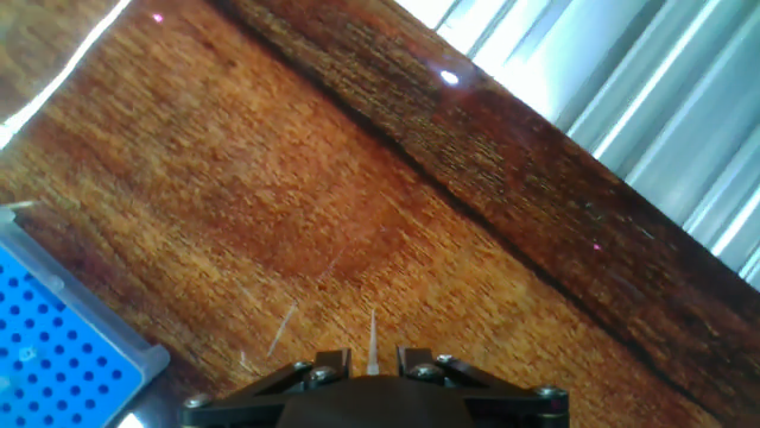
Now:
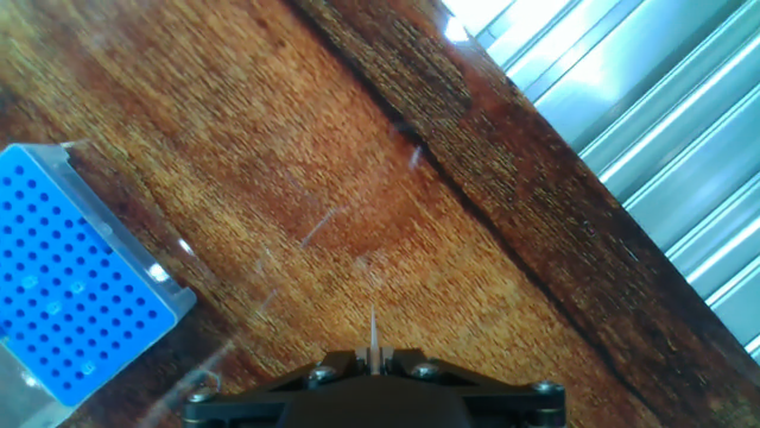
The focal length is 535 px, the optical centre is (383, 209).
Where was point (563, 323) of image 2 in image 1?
[587, 323]
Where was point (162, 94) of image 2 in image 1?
[110, 134]
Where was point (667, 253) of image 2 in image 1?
[685, 225]
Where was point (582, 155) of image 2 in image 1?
[569, 132]
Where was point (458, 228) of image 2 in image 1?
[451, 232]
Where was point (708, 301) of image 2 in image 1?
[741, 273]
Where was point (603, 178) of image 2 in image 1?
[597, 154]
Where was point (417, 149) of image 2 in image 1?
[392, 152]
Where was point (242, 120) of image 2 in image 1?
[200, 149]
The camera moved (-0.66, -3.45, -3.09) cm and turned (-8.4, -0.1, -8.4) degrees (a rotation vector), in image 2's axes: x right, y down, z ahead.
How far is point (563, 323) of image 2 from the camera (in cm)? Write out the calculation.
Same point in image 1: (587, 323)
Lens distortion: small
With the camera's turn undone = (587, 323) rotated by (8.4, 0.1, 8.4) degrees = (570, 271)
Disparity in y = 271 - 323 = -52 px
Pixels from centre = 271 - 209 = 62 px
Depth = (focal length * move down - pixels from centre * move ahead) / disparity = (535 * (-3.45) - 62 * (-3.09)) / (-52) = (-1845.75 - (-191.58)) / (-52) = -1654.17 / (-52) = 31.8 cm
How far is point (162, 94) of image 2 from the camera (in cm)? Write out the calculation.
Same point in image 1: (110, 134)
Lens distortion: small
With the camera's turn undone = (110, 134) rotated by (8.4, 0.1, 8.4) degrees = (121, 11)
Disparity in y = 11 - 94 = -83 px
Pixels from centre = 11 - 209 = -198 px
Depth = (focal length * move down - pixels from centre * move ahead) / disparity = (535 * (-3.45) - (-198) * (-3.09)) / (-83) = (-1845.75 - 611.82) / (-83) = -2457.57 / (-83) = 29.6 cm
